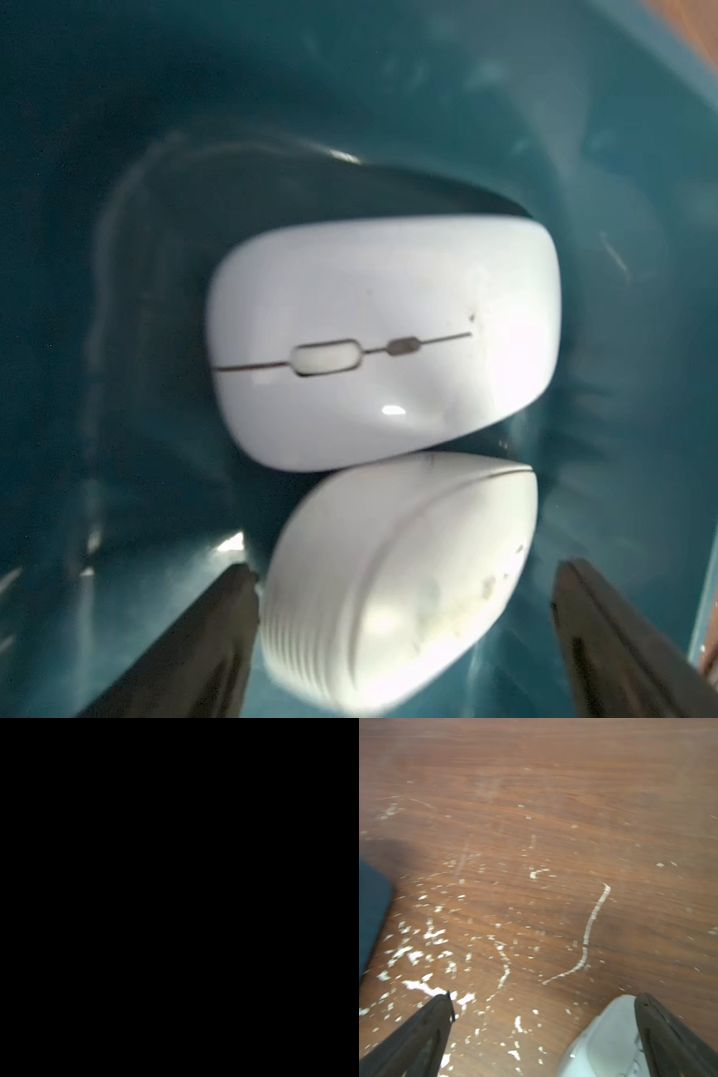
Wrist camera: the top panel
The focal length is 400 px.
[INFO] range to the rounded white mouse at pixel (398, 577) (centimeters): 8.9
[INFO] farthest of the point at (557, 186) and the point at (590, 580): point at (557, 186)
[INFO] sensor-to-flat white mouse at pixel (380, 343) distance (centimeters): 9.1
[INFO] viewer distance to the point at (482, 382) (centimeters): 10.4
